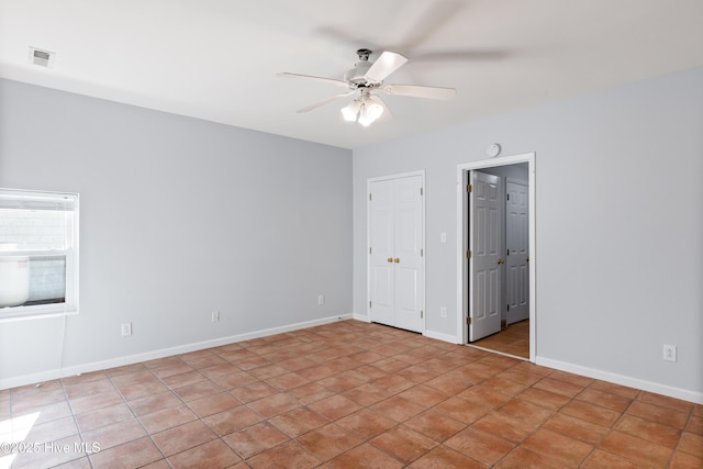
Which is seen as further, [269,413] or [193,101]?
[193,101]

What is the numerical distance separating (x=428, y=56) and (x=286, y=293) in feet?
11.2

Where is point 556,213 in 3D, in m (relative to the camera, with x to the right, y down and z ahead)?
(1.98, -0.20, 3.72)

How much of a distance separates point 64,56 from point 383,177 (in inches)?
145

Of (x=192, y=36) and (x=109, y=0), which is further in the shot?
(x=192, y=36)

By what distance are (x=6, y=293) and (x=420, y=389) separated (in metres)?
3.66

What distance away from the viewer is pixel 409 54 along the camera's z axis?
272 centimetres

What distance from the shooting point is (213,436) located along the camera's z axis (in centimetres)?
251

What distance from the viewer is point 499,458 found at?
2.26 m

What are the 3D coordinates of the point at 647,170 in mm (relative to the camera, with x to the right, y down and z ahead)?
(2458, -529, 3197)

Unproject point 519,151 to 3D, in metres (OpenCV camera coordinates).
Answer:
(1.74, -0.87, 4.00)

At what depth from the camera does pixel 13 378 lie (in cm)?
326

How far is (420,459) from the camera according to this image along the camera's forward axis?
7.40ft

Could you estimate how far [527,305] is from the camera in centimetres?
596

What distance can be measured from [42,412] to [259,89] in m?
3.04

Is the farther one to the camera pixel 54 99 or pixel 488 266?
pixel 488 266

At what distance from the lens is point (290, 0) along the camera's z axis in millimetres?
2133

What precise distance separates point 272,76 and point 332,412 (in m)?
2.67

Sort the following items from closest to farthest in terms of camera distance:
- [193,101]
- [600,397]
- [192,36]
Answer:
[192,36], [600,397], [193,101]

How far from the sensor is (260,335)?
4.84 m

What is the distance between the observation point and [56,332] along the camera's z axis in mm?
3463

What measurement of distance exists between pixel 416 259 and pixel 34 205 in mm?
4063

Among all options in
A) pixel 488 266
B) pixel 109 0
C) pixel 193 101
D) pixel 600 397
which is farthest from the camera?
pixel 488 266
